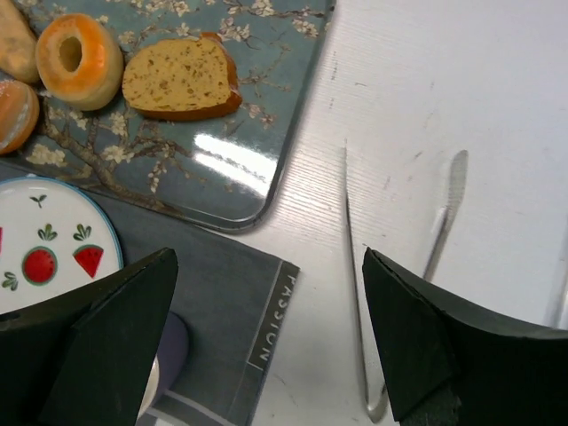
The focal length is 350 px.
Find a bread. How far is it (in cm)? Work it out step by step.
Pixel: (178, 80)
Opposite edges: (122, 90), (235, 70)
Apparent size = sqrt((235 - 122)^2 + (90 - 70)^2) = 115 px
Real size ≈ 11.8 cm
Depth = focal length * real size / apparent size = 350 * 11.8 / 115 = 35.9 cm
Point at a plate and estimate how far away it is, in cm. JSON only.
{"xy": [59, 246], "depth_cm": 36.6}
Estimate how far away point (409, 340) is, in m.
0.096
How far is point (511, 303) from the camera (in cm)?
34.4
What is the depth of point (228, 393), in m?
0.342
